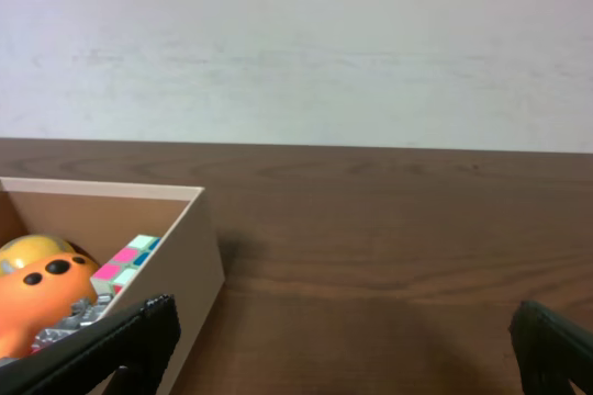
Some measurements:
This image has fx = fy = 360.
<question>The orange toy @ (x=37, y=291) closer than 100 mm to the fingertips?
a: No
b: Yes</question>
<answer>a: No</answer>
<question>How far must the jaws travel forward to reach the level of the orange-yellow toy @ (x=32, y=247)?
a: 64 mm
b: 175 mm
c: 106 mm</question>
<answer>b: 175 mm</answer>
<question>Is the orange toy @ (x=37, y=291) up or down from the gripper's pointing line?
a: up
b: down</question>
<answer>b: down</answer>
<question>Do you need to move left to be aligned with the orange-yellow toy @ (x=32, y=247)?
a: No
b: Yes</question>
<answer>b: Yes</answer>
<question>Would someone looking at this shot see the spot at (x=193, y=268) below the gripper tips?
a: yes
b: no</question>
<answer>b: no</answer>
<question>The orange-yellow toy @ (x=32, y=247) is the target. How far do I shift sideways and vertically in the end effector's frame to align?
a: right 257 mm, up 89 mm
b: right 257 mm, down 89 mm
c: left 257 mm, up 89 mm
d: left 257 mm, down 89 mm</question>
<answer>d: left 257 mm, down 89 mm</answer>
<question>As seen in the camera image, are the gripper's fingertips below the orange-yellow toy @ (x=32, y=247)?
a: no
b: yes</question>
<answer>b: yes</answer>
